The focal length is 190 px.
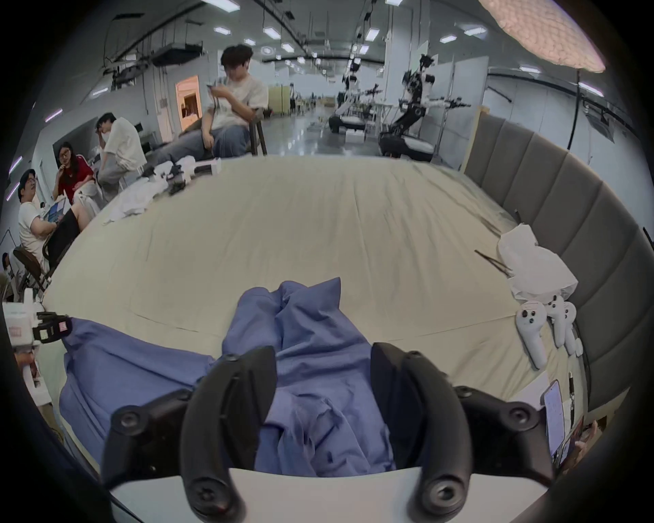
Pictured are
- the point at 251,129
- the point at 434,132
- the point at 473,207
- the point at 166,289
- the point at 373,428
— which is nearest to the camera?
the point at 373,428

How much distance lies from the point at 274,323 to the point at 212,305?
11.2 cm

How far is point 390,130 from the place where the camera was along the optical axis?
198.7cm

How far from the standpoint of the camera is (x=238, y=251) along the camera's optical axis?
1.128 feet

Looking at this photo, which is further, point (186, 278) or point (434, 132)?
point (434, 132)

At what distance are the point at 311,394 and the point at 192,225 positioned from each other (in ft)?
1.481

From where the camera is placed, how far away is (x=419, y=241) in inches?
14.87

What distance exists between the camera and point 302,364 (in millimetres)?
202

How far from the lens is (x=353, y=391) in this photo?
192 millimetres

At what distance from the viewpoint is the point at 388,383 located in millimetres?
85

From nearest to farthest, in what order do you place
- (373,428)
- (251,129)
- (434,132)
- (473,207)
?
1. (373,428)
2. (473,207)
3. (251,129)
4. (434,132)

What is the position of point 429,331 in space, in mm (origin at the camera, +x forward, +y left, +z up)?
(248, -150, -102)

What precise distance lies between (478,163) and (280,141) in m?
3.315

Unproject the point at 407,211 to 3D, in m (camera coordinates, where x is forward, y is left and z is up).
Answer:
(0.456, -0.205, 0.129)

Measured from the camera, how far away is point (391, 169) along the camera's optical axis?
0.663 meters

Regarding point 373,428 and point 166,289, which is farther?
point 166,289

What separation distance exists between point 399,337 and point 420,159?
2.457 m

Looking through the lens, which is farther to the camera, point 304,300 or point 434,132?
point 434,132

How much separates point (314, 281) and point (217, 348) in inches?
7.03

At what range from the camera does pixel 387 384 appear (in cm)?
8.7

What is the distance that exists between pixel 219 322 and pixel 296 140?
356.6 centimetres

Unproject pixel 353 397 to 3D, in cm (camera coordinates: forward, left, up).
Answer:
(18.7, -3.0, -15.6)

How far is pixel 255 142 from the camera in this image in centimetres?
104.9
